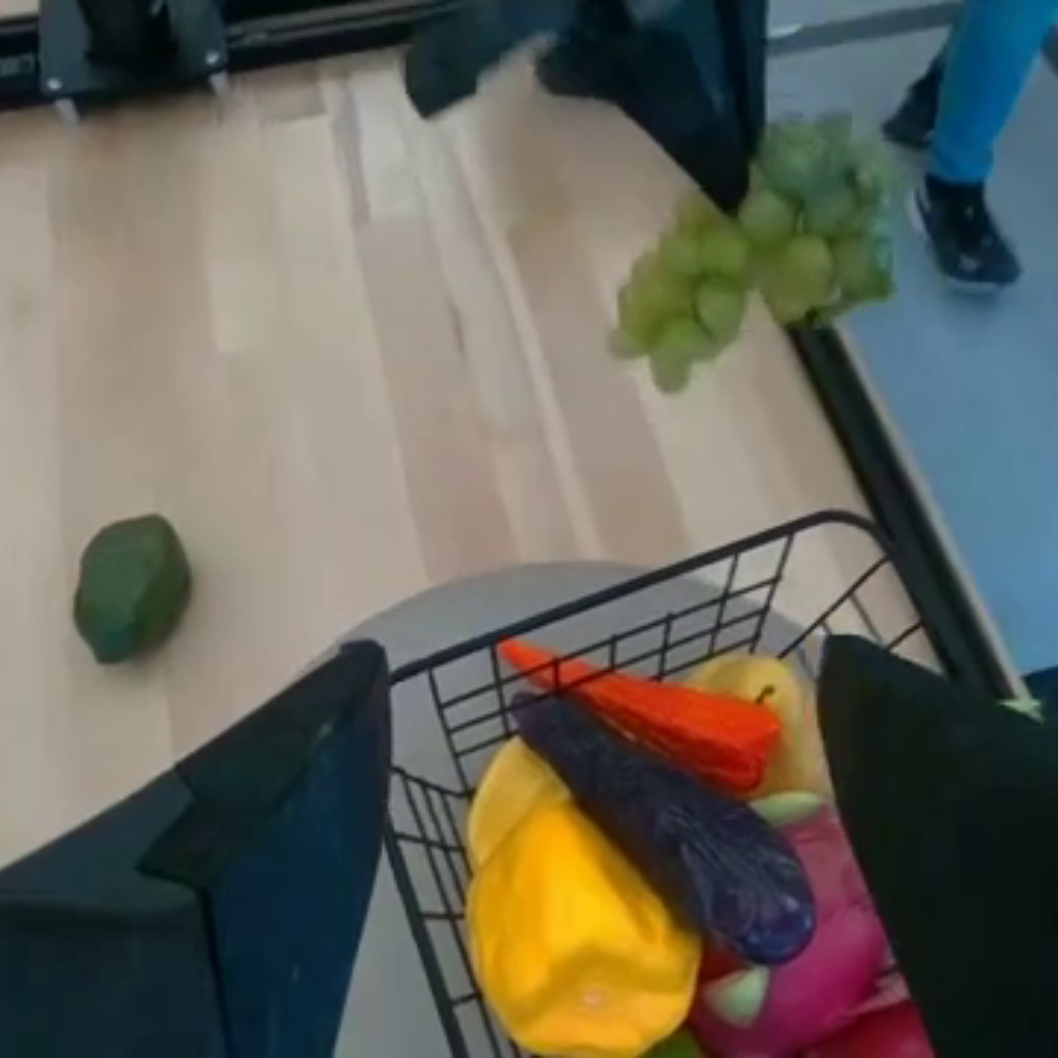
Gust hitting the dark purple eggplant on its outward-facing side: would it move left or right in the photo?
left
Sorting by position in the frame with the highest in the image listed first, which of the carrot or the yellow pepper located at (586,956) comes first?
the carrot
